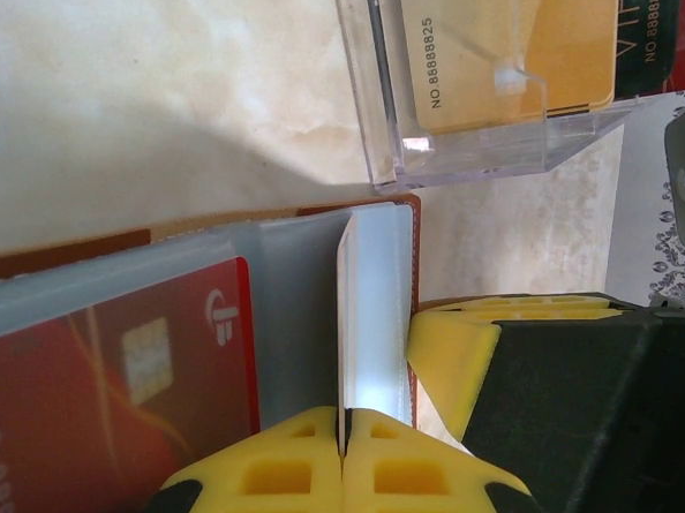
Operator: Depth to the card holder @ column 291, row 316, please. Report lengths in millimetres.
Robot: Approximately 113 millimetres
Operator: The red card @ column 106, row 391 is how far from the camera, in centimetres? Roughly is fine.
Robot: Approximately 7 centimetres
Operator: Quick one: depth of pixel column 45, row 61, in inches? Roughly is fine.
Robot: Approximately 3 inches
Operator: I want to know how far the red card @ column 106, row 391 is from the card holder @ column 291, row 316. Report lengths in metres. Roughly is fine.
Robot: Approximately 0.05 metres
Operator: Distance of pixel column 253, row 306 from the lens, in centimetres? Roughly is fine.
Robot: Approximately 10 centimetres
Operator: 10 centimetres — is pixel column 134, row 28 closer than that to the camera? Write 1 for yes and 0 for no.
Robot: 1
